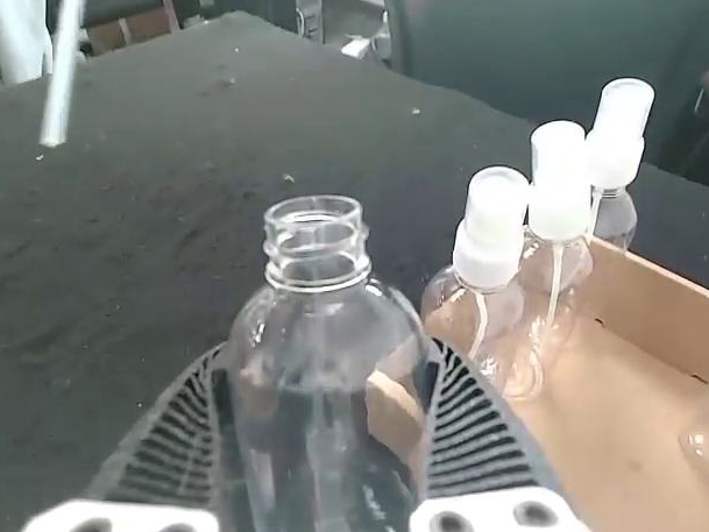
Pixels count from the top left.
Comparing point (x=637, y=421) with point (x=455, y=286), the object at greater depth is point (x=637, y=421).
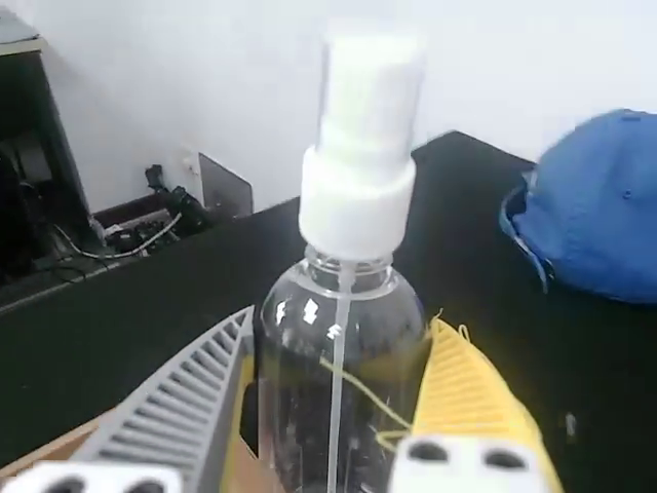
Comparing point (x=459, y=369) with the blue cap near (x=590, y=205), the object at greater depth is the blue cap near (x=590, y=205).
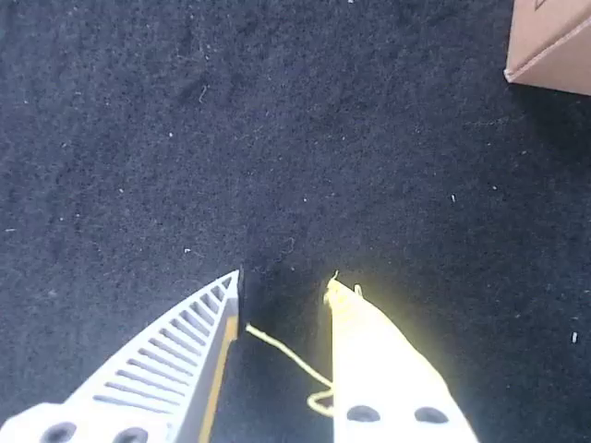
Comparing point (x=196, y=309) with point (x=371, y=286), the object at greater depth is point (x=371, y=286).
